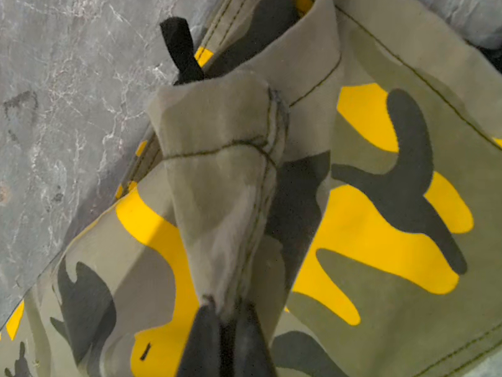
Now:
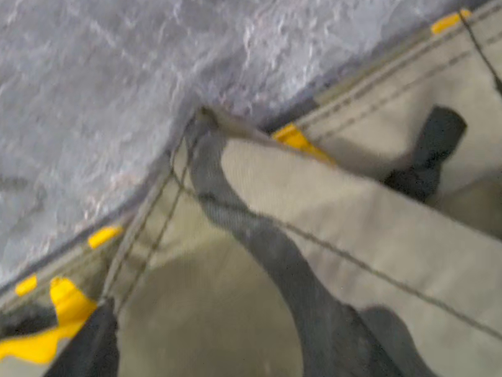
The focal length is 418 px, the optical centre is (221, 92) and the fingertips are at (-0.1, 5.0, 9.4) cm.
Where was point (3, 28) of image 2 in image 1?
[2, 22]
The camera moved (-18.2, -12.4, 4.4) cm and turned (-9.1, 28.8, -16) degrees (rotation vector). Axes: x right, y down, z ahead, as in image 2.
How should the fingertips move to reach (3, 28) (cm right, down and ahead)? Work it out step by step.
Match in image 1: (2, 22)
Lens distortion: small
With the camera's turn undone = (2, 22) rotated by (9.1, -28.8, 16) degrees = (-373, -257)
Disparity in x = -373 − 3 = -376 px
Pixels from centre = -373 − 221 = -594 px
Depth = (focal length × move right − pixels from centre × move ahead) / disparity = (418 × (-18.2) − (-594) × 4.4) / (-376) = (-7607.6 − (-2613.6)) / (-376) = -4994 / (-376) = 13.3 cm
Right of the camera ≈ -7.0 cm
Down from the camera ≈ -1.9 cm
From the fingertips = (right, down, depth) − fingertips = (-7.0, -1.9, 13.3) − (-0.1, 5.0, 9.4) = (-6.9, -6.9, 3.9) cm
Would the fingertips close on that exact spot? no
